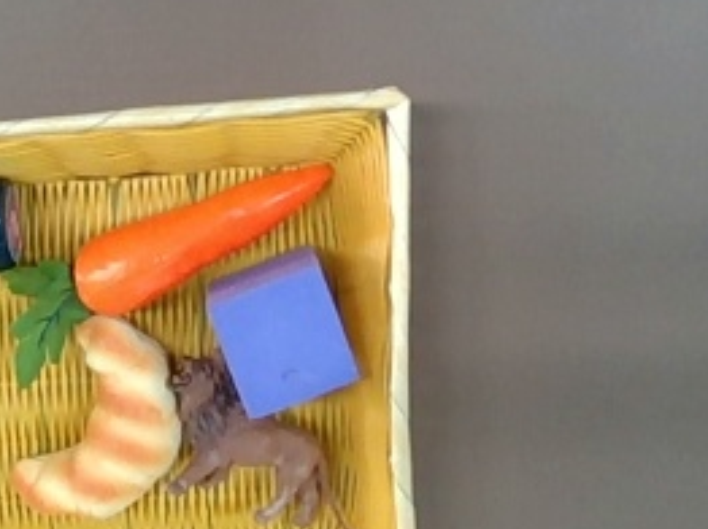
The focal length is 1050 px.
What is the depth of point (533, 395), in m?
0.575
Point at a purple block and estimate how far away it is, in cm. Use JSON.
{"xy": [276, 317], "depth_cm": 50.6}
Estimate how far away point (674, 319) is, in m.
0.567
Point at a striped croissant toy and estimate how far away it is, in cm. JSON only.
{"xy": [133, 438], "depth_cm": 54.6}
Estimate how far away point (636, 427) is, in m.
0.577
